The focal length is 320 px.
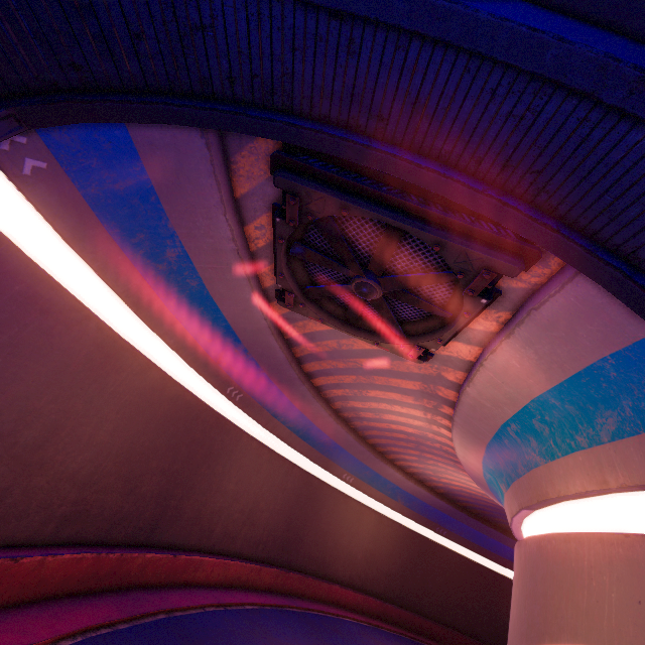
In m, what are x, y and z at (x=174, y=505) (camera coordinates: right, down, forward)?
(-7.07, 8.76, 15.45)

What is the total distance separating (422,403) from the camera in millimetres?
16281

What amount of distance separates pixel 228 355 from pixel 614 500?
13.9 m

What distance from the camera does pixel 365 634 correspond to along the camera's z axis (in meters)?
22.6

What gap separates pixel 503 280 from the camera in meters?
7.83

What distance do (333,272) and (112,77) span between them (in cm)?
636

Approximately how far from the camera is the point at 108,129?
21.8 ft

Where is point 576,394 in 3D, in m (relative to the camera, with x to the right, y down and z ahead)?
(6.06, 1.72, 7.68)

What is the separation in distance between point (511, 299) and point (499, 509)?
30247 millimetres

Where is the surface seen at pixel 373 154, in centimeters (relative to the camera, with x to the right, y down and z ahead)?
(96, -315, 605)

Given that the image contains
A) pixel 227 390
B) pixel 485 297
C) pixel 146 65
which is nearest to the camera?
pixel 146 65

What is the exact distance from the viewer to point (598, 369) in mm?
6898

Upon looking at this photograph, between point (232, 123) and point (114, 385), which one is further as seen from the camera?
point (114, 385)

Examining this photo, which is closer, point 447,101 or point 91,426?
point 447,101

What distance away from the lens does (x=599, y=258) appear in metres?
5.25

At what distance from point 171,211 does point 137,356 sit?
575 centimetres

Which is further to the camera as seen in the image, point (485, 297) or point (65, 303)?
point (65, 303)

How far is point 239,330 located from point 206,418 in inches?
220

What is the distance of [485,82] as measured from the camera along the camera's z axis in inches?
187

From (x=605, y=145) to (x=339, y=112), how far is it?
4146mm

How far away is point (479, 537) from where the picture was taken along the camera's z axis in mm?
34812

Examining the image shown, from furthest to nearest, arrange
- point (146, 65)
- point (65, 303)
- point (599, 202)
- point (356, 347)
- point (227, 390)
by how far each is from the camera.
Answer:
point (227, 390) > point (356, 347) > point (65, 303) > point (146, 65) > point (599, 202)

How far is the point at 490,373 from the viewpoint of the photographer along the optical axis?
9.73 m
